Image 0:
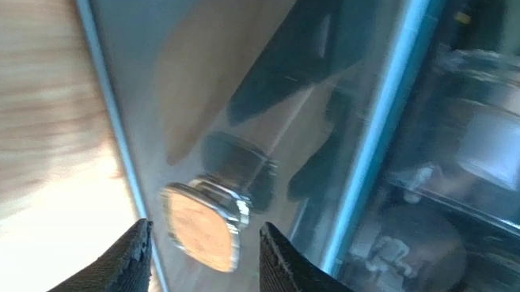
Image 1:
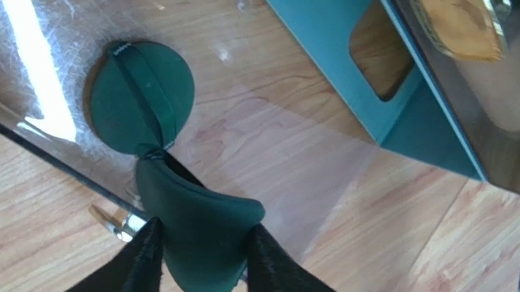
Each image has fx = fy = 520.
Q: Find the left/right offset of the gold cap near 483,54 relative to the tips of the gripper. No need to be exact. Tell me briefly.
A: 9cm right or so.
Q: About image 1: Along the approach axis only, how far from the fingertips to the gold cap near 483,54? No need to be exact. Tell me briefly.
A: About 6cm along the axis.
